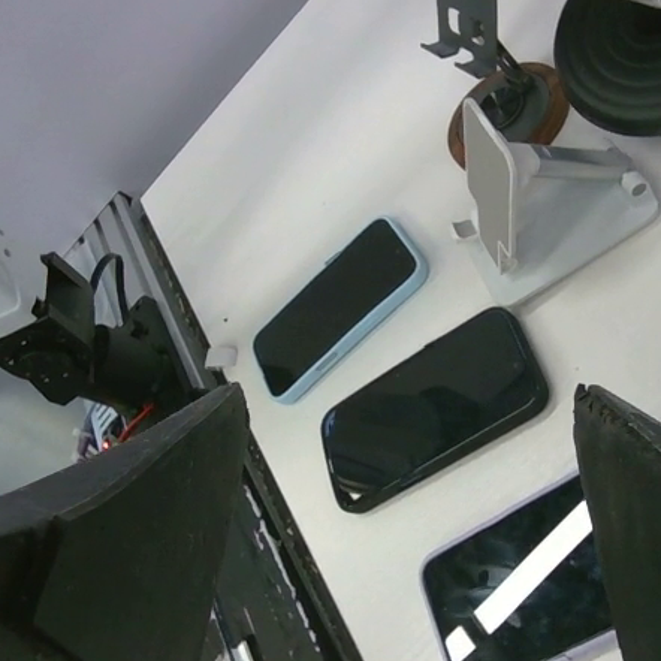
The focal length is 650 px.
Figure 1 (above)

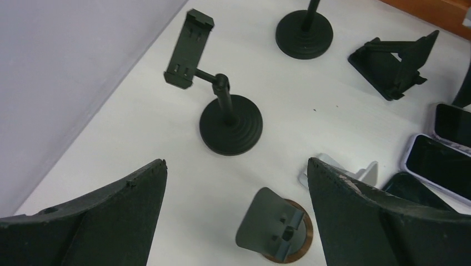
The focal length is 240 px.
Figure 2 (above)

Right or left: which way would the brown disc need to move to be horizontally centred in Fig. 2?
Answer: left
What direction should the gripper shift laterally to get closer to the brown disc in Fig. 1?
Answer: right
